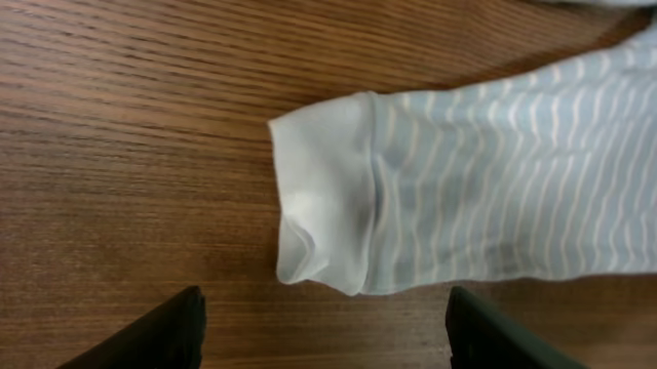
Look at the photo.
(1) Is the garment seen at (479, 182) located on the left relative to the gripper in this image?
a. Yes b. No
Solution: b.
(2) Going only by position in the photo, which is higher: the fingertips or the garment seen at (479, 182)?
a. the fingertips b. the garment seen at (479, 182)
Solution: b.
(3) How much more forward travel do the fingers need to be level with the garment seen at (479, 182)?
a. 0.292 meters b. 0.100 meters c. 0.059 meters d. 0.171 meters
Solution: c.
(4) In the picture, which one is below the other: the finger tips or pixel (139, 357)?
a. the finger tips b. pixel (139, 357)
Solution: b.
